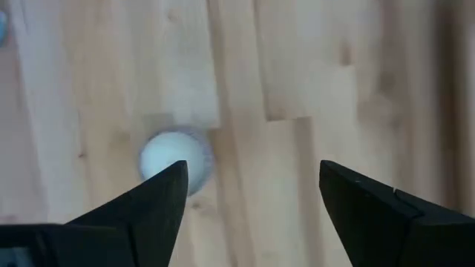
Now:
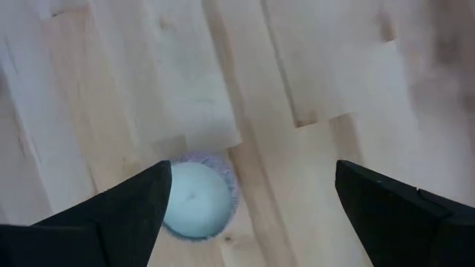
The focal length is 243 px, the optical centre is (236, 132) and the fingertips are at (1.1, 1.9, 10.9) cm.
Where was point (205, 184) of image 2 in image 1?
[185, 152]
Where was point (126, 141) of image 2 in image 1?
[121, 111]
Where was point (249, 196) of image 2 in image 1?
[219, 170]
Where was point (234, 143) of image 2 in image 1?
[214, 126]
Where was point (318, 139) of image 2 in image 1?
[282, 134]
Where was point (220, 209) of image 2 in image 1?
[194, 176]
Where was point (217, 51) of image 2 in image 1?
[213, 48]
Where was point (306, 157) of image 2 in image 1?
[271, 146]
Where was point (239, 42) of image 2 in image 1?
[232, 45]
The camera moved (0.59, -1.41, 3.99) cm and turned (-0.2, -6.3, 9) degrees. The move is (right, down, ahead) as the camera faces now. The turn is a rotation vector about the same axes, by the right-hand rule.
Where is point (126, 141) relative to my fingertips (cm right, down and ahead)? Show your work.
Match in image 1: (121, 111)
Lens distortion: small
Corrected for the turn = (121, 111) rotated by (0.2, 6.3, -9) degrees = (150, 127)
Shift in x = 150 − 126 = 24 px
Pixels from centre = 150 − 236 = -86 px
Depth = (focal length × move right − pixels from centre × move ahead) / shift = (243 × 0.59 − (-86) × 3.99) / 24 = (143.37 − (-343.14)) / 24 = 486.51 / 24 = 20.3 cm
Right of the camera = (x − centre x) × depth / focal length = (126 − 236) × 20.3 / 243 = -9.2 cm
Down from the camera = (y − centre y) × depth / focal length = (141 − 132) × 20.3 / 243 = 0.8 cm
From the fingertips = (right, down, depth) − fingertips = (-9.2, 0.8, 20.3) − (1.1, 1.9, 10.9) = (-10.3, -1.1, 9.4) cm
Would closing now pinch that exact spot? no
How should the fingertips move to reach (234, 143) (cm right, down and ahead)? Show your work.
Match in image 1: (214, 126)
Lens distortion: small
Corrected for the turn = (214, 126) rotated by (0.2, 6.3, -9) degrees = (240, 127)
Shift in y = 127 − 143 = -16 px
Pixels from centre = 127 − 132 = -5 px
Depth = (focal length × move down − pixels from centre × move ahead) / shift = (243 × (-1.41) − (-5) × 3.99) / (-16) = (-342.63 − (-19.95)) / (-16) = -322.68 / (-16) = 20.2 cm
Right of the camera = (x − centre x) × depth / focal length = (234 − 236) × 20.2 / 243 = -0.2 cm
Down from the camera = (y − centre y) × depth / focal length = (143 − 132) × 20.2 / 243 = 0.9 cm
From the fingertips = (right, down, depth) − fingertips = (-0.2, 0.9, 20.2) − (1.1, 1.9, 10.9) = (-1.3, -1.0, 9.3) cm
Would closing now pinch that exact spot? no
